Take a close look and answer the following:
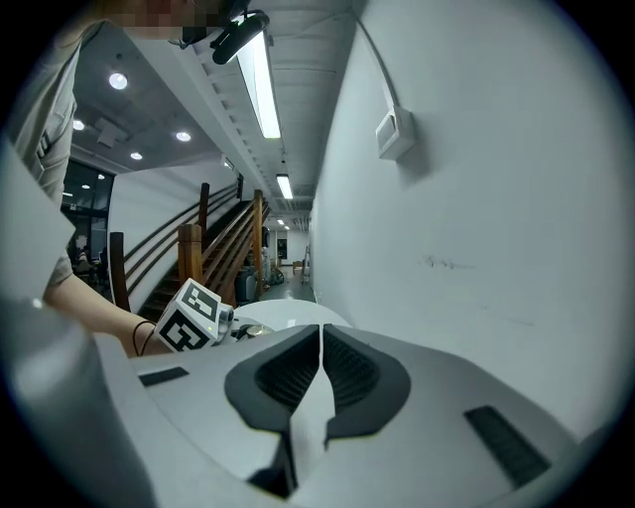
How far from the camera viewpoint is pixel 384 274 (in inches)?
15.01

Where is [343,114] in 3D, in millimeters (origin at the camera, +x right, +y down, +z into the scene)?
(146, -831, 698)

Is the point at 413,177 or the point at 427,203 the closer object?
the point at 427,203

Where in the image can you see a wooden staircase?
[214,252]

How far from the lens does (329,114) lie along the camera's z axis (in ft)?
3.672

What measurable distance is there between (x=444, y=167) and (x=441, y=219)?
0.085 meters

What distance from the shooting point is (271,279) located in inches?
163.48

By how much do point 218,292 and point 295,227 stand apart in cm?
297.8

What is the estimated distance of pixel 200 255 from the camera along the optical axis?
120.6 cm

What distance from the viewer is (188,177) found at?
8.248ft

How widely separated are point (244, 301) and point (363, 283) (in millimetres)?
2600

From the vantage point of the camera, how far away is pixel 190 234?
1.069 m

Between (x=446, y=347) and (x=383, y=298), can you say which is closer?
(x=446, y=347)

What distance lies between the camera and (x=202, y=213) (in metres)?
3.059

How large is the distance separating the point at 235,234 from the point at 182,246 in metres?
1.076

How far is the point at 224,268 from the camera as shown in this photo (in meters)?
1.840

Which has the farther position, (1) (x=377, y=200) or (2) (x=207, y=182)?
(2) (x=207, y=182)

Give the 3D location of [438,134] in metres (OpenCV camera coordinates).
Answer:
(0.198, -0.199, 0.170)
